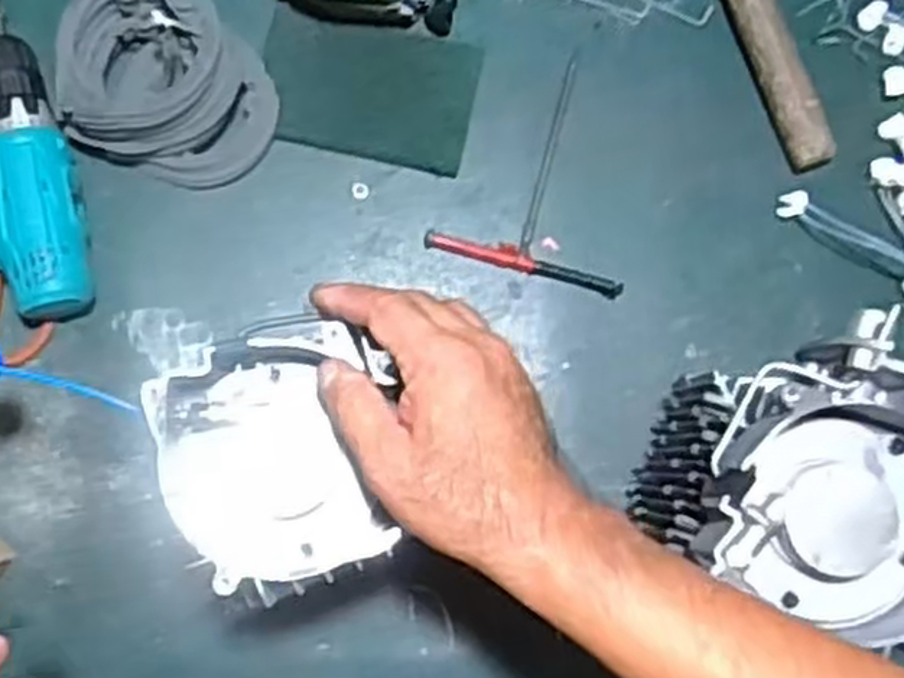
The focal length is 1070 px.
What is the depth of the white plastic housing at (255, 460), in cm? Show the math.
Opposite edges: (273, 318), (273, 605)
True span ≈ 13.6 cm
Span in pixels = 605 - 318 = 287 px
Distance = focal length · true span / span in pixels = 1070 · 13.6 / 287 = 50.7 cm
